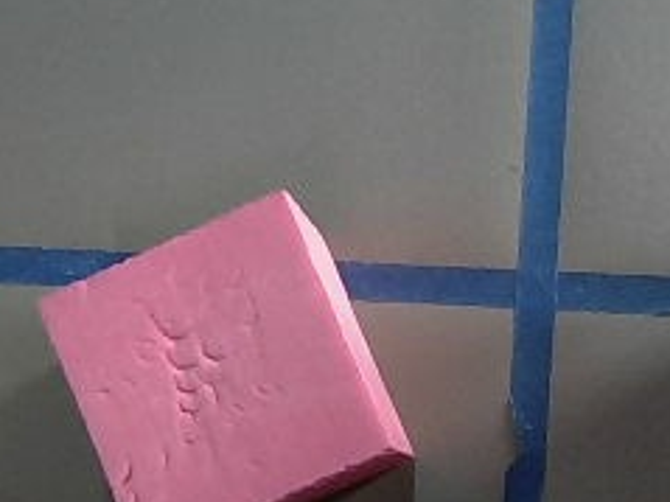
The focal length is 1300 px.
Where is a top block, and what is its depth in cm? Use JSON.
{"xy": [217, 363], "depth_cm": 27.8}
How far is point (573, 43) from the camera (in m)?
0.333
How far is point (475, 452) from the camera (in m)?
0.330
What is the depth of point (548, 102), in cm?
33.3
